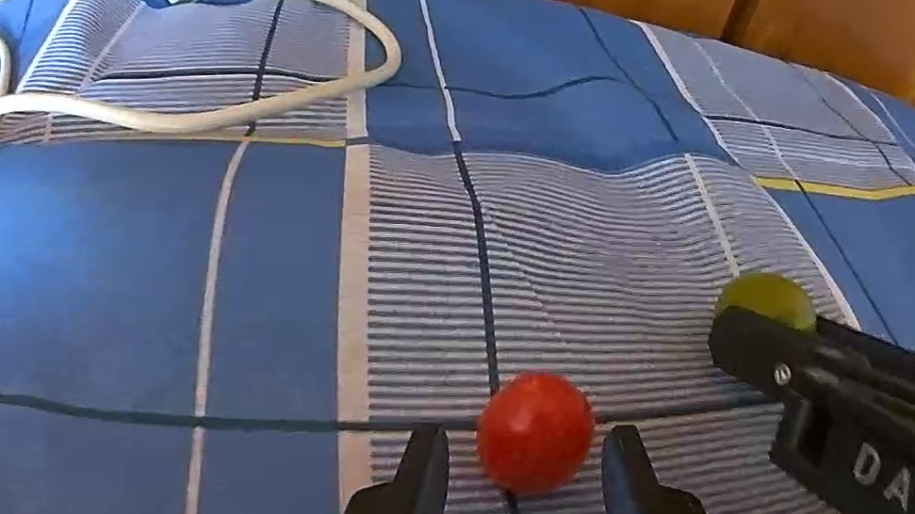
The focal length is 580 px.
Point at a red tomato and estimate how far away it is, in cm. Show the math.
Pixel: (534, 432)
Edges: (477, 433), (592, 433)
Apparent size = 592 - 477 = 115 px
Physical size ≈ 2.5 cm
Depth = focal length · physical size / apparent size = 580 · 2.5 / 115 = 12.6 cm
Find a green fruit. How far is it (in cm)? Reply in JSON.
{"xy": [770, 297], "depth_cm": 16.1}
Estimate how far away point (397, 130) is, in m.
0.206
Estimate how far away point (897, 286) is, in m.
0.220
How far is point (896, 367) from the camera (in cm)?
14.0
